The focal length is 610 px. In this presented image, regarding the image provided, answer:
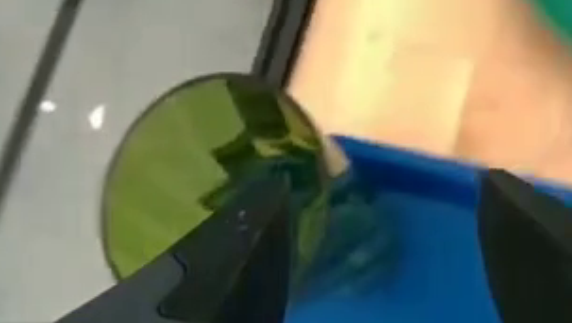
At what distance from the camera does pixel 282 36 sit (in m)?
0.387

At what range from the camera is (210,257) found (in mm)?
74

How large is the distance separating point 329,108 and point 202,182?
0.167 meters

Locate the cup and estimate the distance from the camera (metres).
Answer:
[214, 170], 0.222 metres

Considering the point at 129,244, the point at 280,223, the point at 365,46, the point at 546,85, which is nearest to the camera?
the point at 280,223

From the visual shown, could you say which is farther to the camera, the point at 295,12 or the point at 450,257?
the point at 295,12

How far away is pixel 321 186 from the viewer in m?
0.212

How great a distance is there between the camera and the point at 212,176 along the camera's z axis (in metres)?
0.222

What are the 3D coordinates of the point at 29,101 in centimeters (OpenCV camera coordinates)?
(-67.7, -16.4, 165.8)

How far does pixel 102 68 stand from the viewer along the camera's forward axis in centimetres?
157.9

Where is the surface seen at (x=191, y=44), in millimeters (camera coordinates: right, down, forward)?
(-226, -285, 1479)

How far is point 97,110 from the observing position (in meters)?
1.561

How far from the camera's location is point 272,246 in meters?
0.088

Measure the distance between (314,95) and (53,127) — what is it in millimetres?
1371

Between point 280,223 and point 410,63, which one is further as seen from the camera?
point 410,63

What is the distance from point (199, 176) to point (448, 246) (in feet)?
0.541

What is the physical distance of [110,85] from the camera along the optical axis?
155.9 cm

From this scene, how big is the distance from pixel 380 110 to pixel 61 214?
52.35 inches
